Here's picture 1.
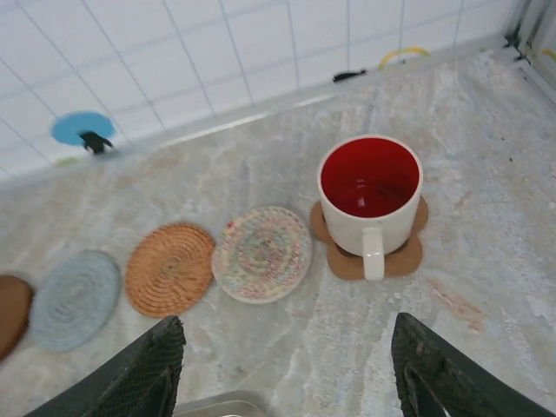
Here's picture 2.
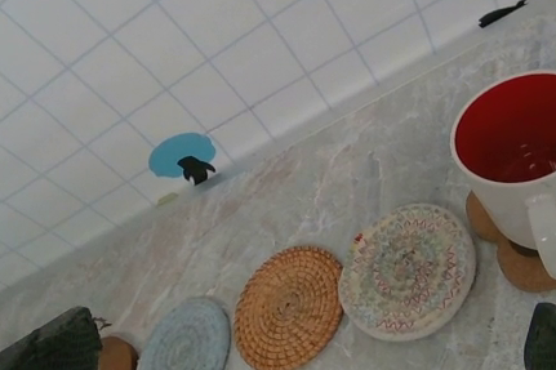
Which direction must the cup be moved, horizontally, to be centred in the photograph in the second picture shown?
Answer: left
